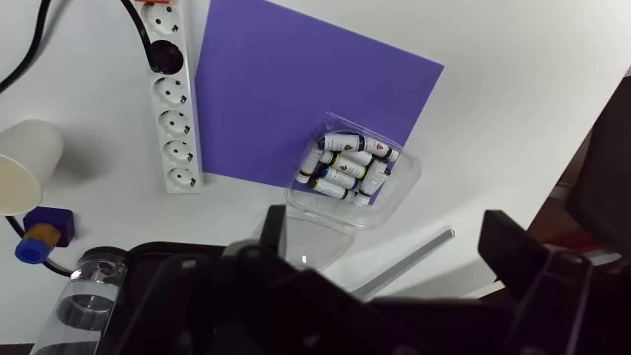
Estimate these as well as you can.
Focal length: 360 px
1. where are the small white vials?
in the clear plastic container
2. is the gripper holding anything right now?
nothing visible between the fingers
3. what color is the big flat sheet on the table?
The sheet is purple.
4. How far apart, point to point, are the long white power strip at (176, 138) and the black plug at (168, 57) in cm? Leave out the unit.
11.0
